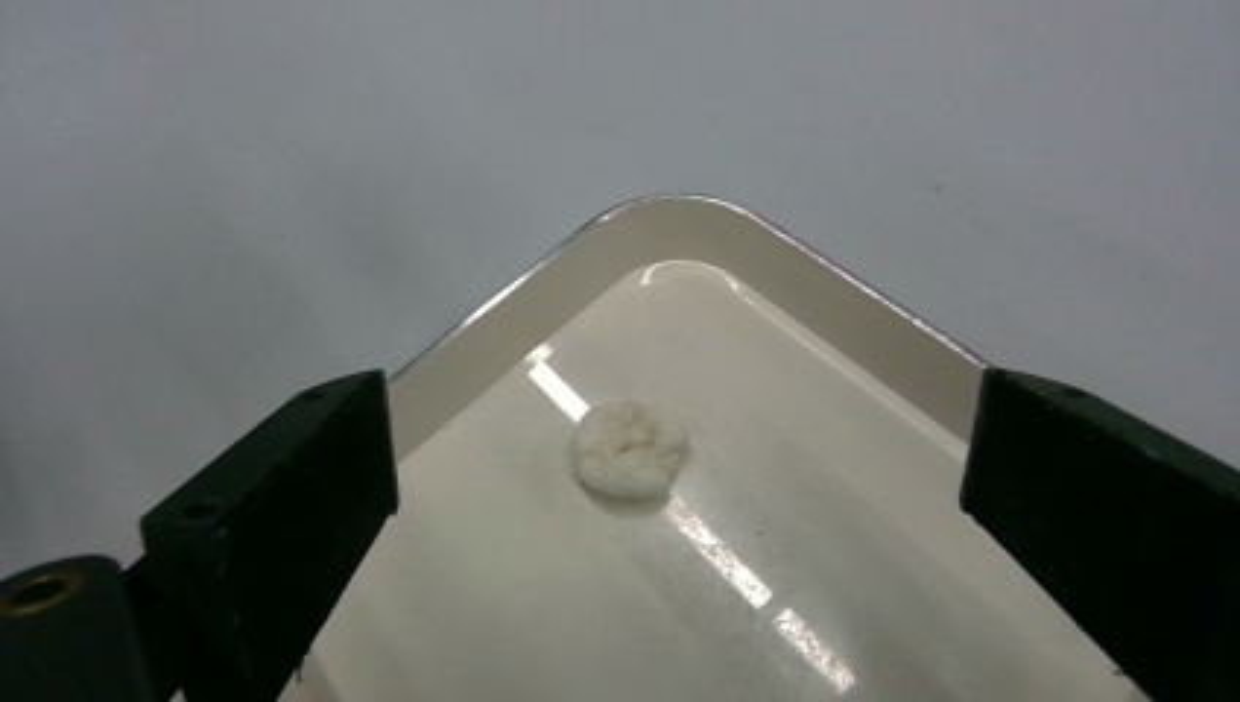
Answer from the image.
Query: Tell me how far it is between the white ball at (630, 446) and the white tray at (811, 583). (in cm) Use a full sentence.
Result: The white tray at (811, 583) lies at a distance from the white ball at (630, 446) of about 4.5 cm.
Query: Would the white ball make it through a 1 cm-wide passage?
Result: no
